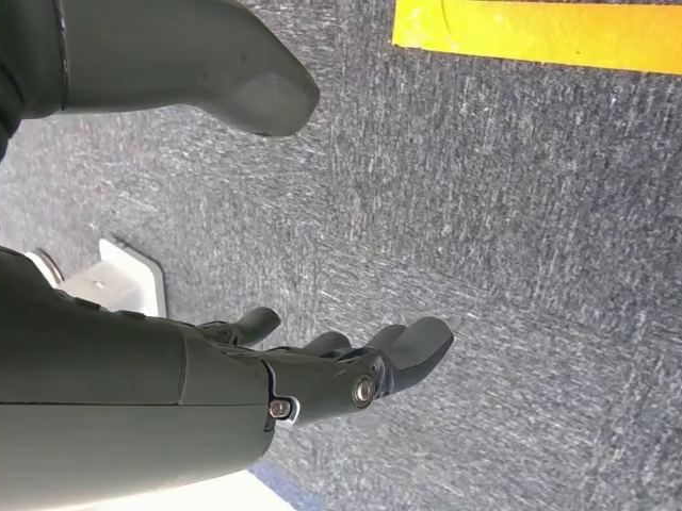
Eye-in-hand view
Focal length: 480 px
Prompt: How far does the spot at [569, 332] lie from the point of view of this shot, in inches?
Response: about 20.5 in

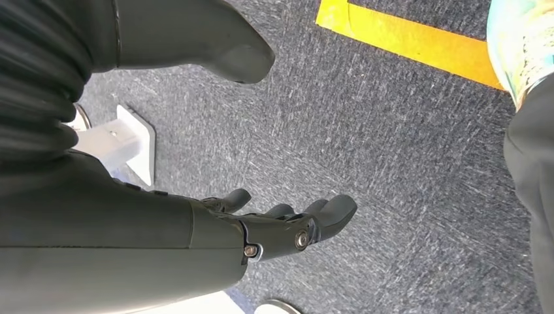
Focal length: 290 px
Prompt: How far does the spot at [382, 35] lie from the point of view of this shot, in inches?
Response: about 18.9 in

